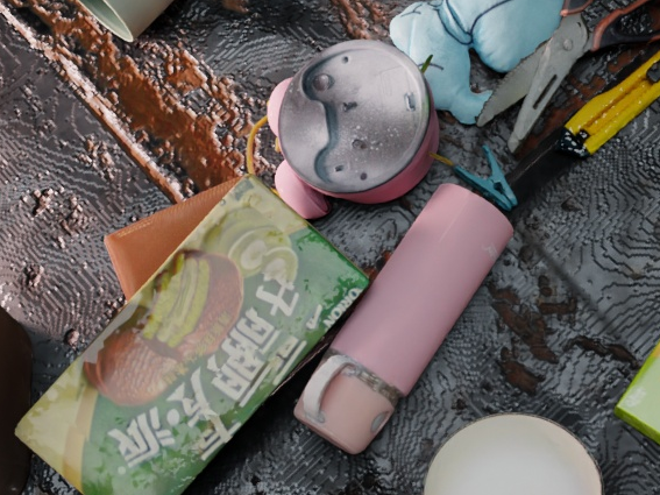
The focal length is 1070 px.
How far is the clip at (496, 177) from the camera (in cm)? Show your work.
Opposite edges: (482, 148), (517, 204)
Real size across the line of sight ≈ 5.0 cm
Apparent size = √((517 - 482)² + (204 - 148)²) = 66 px
Distance from the camera = focal length × real size / apparent size = 1070 × 5.0 / 66 = 81.1 cm
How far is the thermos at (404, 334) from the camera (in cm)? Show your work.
Opposite edges: (482, 196), (323, 438)
Real size across the line of sight ≈ 20.3 cm
Apparent size = √((482 - 323)² + (438 - 196)²) = 290 px
Distance from the camera = focal length × real size / apparent size = 1070 × 20.3 / 290 = 74.9 cm
